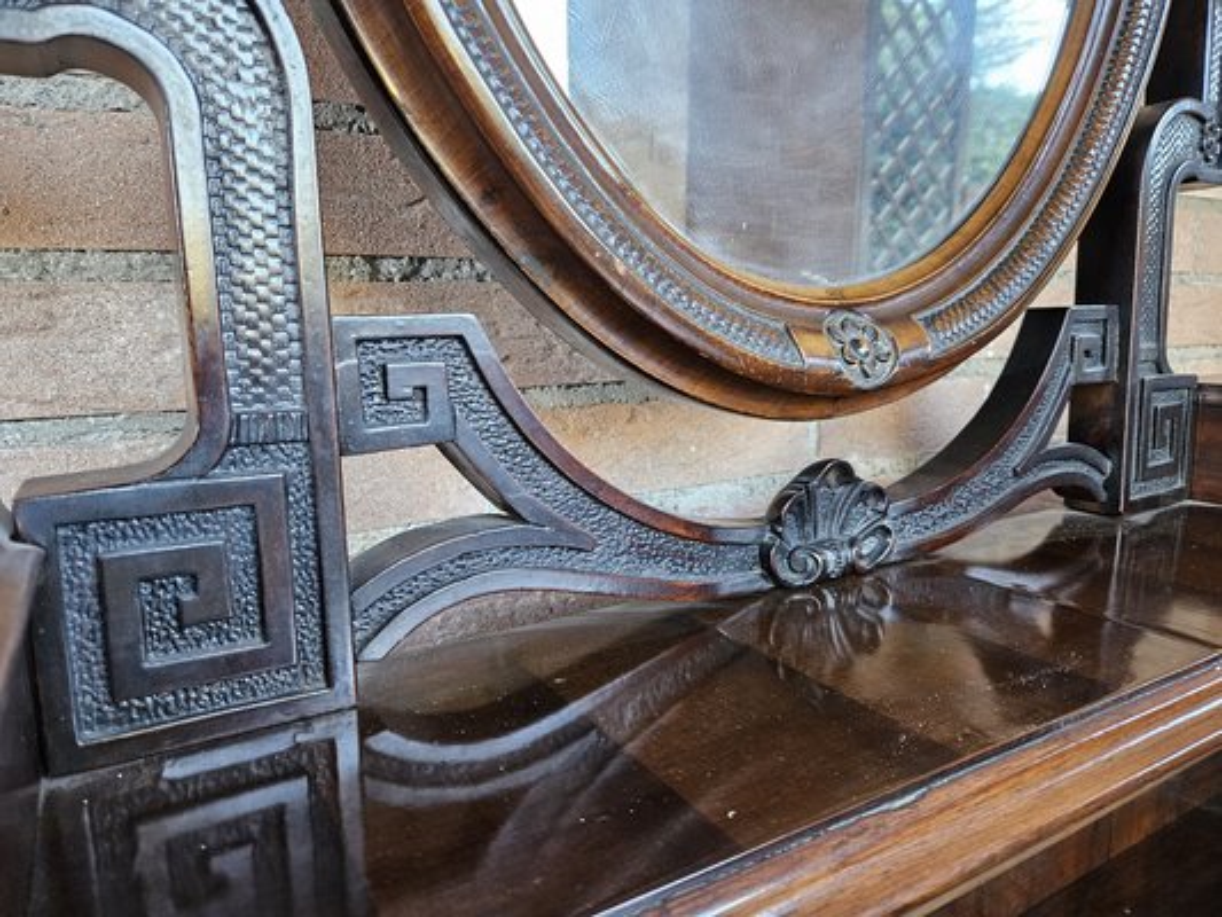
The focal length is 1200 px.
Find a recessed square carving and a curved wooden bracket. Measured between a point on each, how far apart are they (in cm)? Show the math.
Recessed square carving: at (168, 613), depth ~ 52.1 cm
Curved wooden bracket: at (638, 535), depth ~ 64.1 cm
Difference in the image plane ~ 20.9 cm
Depth difference = 64.1 - 52.1 = 12.0 cm
Distance = sqrt(difference in the image plane**2 + depth difference**2) = sqrt(20.9**2 + 12.0**2) = 24.1 cm
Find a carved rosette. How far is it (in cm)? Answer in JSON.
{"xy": [826, 526], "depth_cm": 70.6}
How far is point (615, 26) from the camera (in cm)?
61.9
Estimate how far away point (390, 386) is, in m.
0.563
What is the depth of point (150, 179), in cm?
63.3
